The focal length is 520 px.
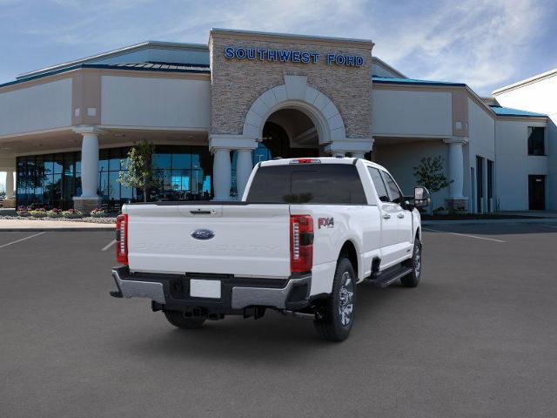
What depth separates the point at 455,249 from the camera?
48.0ft

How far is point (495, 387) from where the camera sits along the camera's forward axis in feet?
13.5

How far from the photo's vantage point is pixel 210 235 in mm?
4961

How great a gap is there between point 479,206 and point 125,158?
82.9 feet

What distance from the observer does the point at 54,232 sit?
68.9 feet

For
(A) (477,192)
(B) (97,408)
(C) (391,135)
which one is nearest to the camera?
(B) (97,408)

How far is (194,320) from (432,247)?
1063cm

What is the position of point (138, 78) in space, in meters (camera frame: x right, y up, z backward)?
(-7.73, 7.20, -28.98)

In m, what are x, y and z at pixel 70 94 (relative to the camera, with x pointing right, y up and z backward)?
(-11.64, 6.39, -29.23)

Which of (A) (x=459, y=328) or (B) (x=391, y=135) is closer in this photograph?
(A) (x=459, y=328)

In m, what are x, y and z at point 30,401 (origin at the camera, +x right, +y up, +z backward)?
(-1.82, -1.41, -3.86)

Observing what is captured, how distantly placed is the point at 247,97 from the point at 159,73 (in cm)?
515

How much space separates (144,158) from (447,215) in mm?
17705

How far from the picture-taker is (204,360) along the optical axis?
15.9 ft

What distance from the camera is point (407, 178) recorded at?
35562 millimetres

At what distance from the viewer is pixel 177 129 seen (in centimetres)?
2939

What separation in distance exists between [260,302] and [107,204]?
33.3m

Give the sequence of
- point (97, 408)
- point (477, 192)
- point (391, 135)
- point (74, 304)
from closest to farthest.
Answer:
1. point (97, 408)
2. point (74, 304)
3. point (391, 135)
4. point (477, 192)

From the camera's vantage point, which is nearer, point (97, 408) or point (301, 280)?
point (97, 408)

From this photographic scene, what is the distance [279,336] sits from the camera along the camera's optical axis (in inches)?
223

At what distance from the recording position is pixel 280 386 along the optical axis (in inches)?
164

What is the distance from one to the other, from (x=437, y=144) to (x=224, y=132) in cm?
1430

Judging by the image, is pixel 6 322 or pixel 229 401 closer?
pixel 229 401
